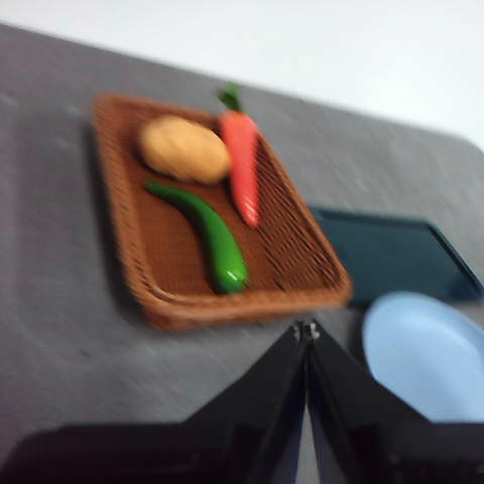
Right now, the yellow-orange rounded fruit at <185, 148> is 37.7 centimetres from the gripper tips.
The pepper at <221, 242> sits 29.0 centimetres from the gripper's fingertips.
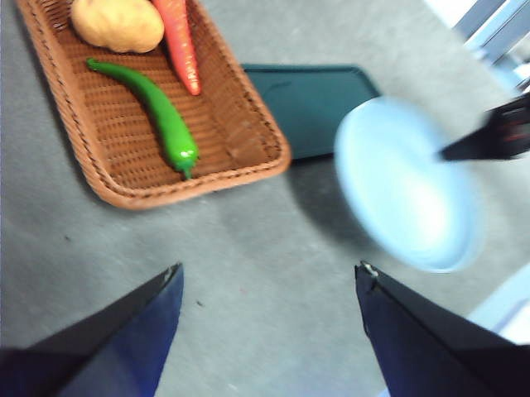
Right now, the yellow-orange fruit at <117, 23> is 36.5 centimetres from the gripper tips.
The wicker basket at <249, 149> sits 28.8 centimetres from the gripper's fingertips.
